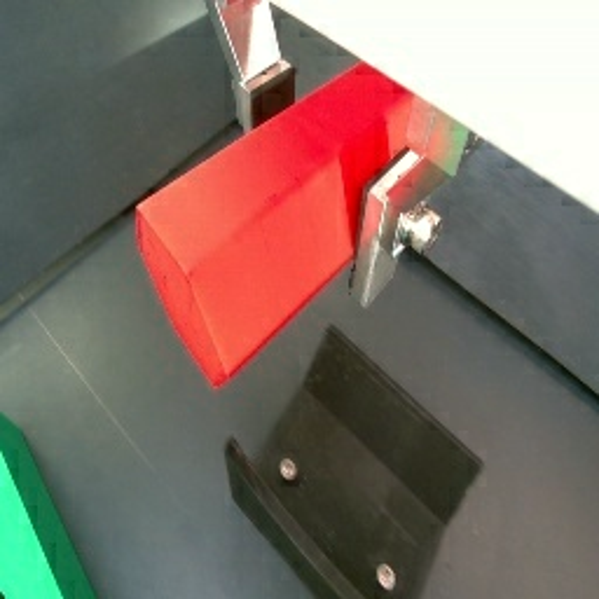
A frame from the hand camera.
Operator: Checking: how far is the point at <150, 452> from my camera right now?
Robot: I'd say 9.8 inches.
Operator: Looking at this photo, what's the depth of the dark L-shaped fixture near <356, 487>?
Robot: The dark L-shaped fixture near <356, 487> sits about 9.6 inches away.
Operator: Let me know the depth of the point at <251, 24>.
Robot: Somewhere near 5.1 inches.
